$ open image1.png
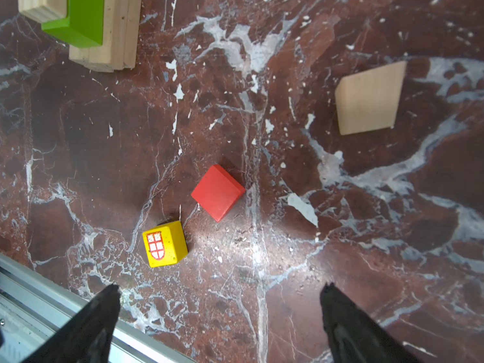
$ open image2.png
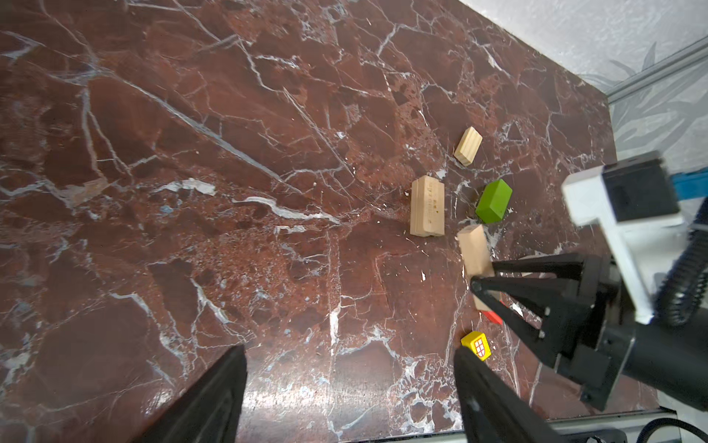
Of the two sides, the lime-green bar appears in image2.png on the right.
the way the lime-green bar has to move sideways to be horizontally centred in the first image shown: right.
